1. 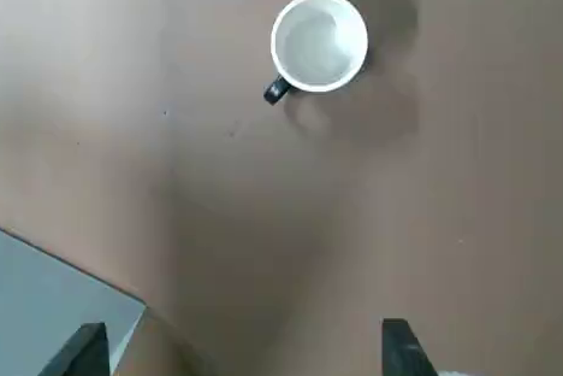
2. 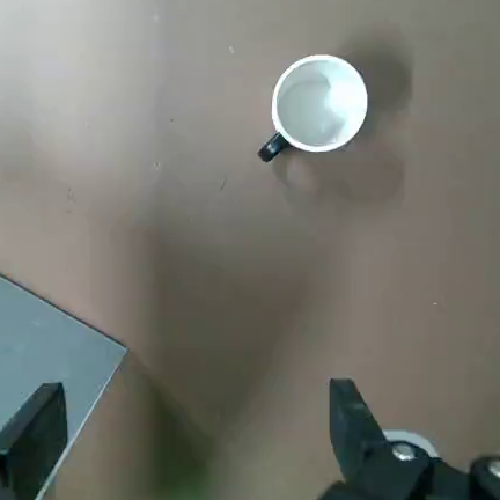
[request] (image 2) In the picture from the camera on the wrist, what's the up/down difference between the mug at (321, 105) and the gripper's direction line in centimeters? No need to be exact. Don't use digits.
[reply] Up: fifteen centimetres.
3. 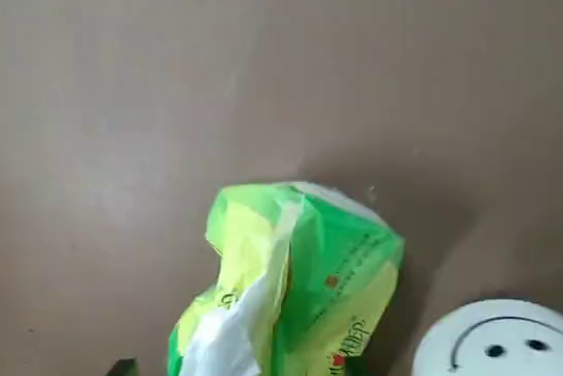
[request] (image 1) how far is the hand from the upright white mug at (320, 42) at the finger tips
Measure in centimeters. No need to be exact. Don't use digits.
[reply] Forty-three centimetres.
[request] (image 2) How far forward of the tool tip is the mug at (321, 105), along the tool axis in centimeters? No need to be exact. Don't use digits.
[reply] Thirty-nine centimetres.
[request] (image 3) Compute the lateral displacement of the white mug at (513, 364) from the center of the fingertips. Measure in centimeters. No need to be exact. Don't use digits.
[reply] Right: ten centimetres.
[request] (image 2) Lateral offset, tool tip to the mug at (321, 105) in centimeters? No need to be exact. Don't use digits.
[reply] Right: twelve centimetres.
